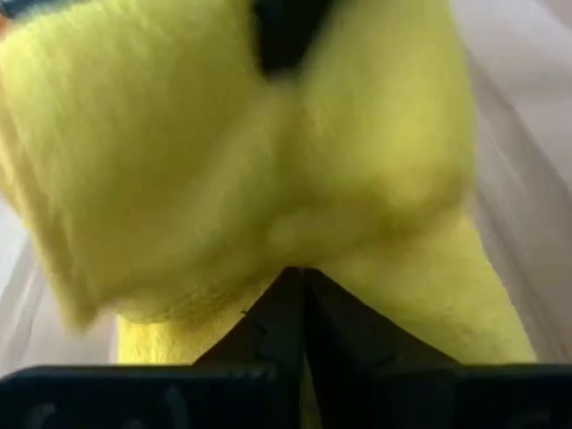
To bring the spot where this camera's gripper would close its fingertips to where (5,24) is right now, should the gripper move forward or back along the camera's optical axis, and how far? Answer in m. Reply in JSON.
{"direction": "forward", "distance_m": 0.159}

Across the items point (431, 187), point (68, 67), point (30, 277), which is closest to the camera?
point (68, 67)

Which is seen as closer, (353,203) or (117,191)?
(117,191)

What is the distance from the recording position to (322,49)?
0.081 meters

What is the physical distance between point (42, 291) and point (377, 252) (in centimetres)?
12.4

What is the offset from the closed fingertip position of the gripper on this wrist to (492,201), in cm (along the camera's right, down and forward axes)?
(5.5, -2.4, 0.4)

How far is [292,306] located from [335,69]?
5.1 cm

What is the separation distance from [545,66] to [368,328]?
0.404 ft

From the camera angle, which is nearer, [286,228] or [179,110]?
[179,110]

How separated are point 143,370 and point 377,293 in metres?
0.074

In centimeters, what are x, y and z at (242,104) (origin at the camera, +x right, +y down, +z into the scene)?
(-0.9, -2.2, 7.9)

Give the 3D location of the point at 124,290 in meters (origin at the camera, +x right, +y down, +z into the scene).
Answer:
(-0.035, 0.016, 0.081)

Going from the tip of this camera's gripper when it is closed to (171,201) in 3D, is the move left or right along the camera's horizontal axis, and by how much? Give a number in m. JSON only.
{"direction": "left", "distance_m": 0.028}

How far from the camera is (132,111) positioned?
2.72 inches

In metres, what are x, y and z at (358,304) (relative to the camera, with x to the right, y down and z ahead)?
(0.015, 0.019, 0.082)

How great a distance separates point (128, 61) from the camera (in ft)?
0.221

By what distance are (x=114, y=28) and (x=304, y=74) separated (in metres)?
0.038

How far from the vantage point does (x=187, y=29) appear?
69mm

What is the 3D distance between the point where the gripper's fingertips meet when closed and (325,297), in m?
0.024

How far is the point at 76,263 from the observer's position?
7.4 cm

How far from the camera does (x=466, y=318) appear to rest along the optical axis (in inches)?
3.67

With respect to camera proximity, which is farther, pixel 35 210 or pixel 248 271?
pixel 248 271

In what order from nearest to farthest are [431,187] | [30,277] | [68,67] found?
[68,67], [431,187], [30,277]

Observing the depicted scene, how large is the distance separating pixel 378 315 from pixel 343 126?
0.134 ft

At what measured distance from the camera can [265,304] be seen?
0.081 metres

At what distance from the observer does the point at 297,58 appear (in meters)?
0.080

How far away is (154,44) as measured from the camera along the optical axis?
68 mm
